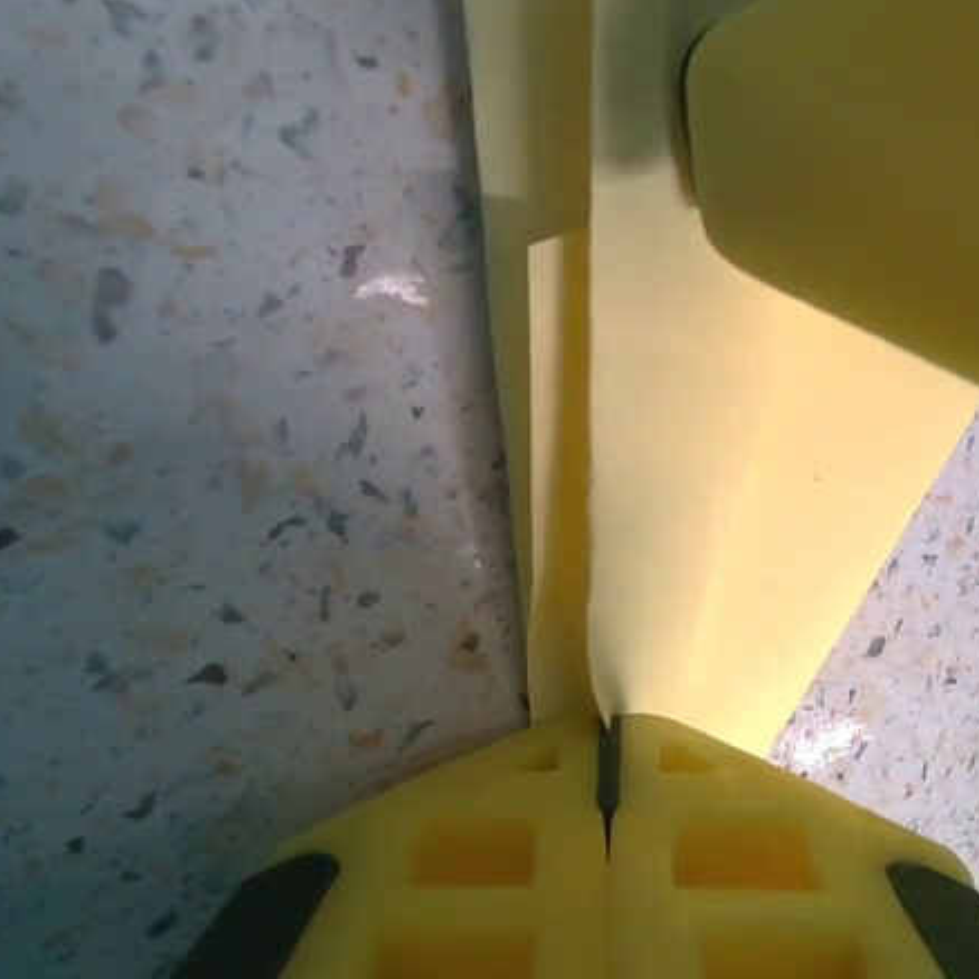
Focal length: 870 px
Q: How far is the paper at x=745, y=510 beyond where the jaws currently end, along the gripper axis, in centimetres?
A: 1.7
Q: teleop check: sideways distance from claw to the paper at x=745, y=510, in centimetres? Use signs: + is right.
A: +1.5
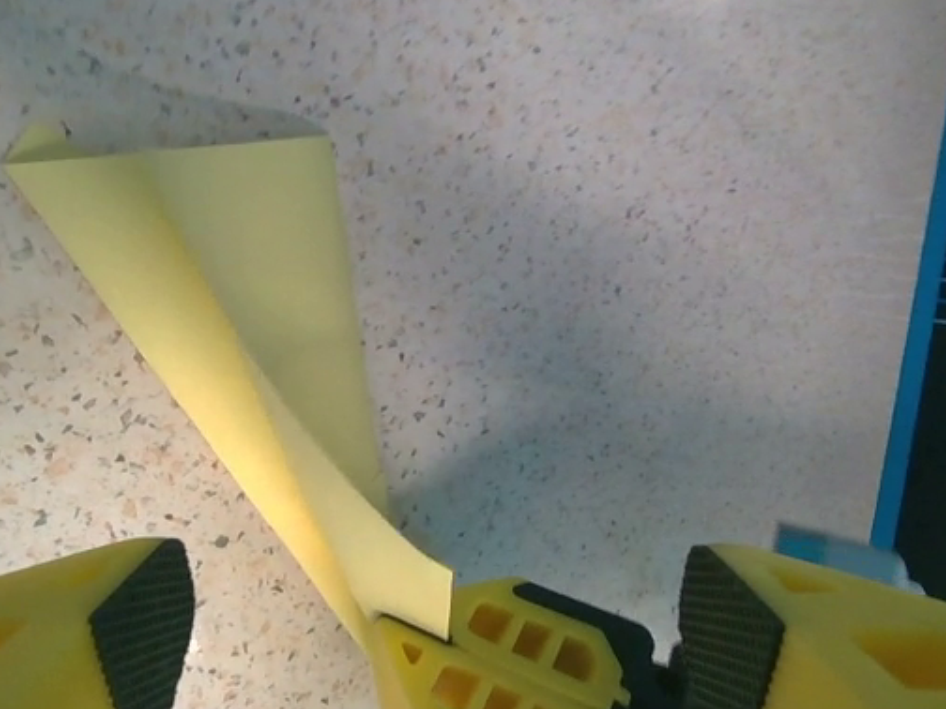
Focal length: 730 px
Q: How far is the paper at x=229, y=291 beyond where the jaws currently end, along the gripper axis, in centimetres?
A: 9.7
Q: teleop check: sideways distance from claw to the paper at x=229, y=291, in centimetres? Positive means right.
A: -5.2
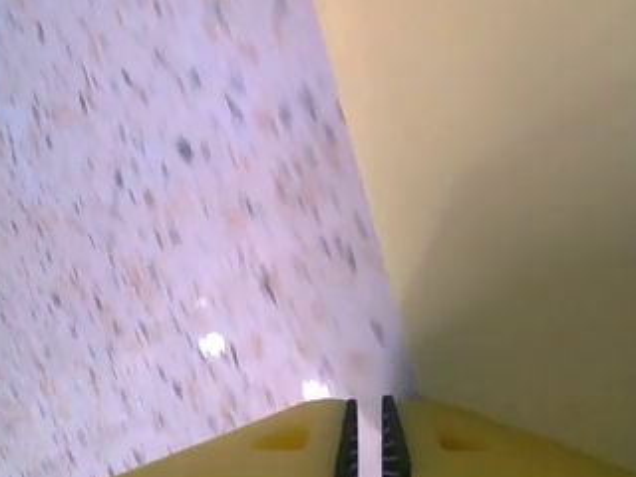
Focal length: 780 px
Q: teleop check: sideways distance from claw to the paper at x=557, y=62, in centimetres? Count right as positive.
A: +1.6
